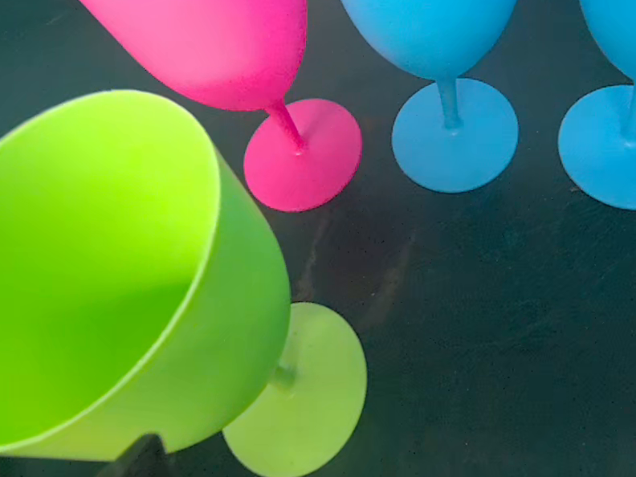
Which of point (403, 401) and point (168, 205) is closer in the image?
point (168, 205)

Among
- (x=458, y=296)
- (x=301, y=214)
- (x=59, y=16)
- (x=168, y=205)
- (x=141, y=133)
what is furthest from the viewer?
(x=59, y=16)

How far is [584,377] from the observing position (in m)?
0.240

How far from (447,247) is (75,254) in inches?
6.80

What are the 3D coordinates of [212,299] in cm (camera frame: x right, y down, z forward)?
(-2.2, 1.2, 13.1)

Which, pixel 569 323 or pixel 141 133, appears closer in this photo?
pixel 141 133

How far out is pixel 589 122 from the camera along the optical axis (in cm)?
28.0

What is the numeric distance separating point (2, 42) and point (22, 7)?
3.6 centimetres

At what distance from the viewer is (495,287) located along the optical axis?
268 mm

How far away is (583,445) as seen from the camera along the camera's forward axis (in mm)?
231

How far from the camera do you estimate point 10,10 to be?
0.485 metres

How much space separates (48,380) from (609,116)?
0.910 ft

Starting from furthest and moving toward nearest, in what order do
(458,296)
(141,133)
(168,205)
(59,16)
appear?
(59,16) → (458,296) → (168,205) → (141,133)

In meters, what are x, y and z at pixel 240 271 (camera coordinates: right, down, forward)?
(-0.018, 0.006, 0.141)

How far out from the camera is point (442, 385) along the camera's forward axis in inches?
10.25

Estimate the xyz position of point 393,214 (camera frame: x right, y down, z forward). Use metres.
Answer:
(0.044, -0.014, 0.302)

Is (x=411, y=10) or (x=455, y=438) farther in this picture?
(x=455, y=438)

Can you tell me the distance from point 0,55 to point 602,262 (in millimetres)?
466

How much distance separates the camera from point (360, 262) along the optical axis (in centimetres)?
29.7

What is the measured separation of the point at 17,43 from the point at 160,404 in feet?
1.399

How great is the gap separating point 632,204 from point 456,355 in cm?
11.5

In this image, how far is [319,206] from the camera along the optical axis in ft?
1.041

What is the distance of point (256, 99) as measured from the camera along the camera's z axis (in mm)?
246
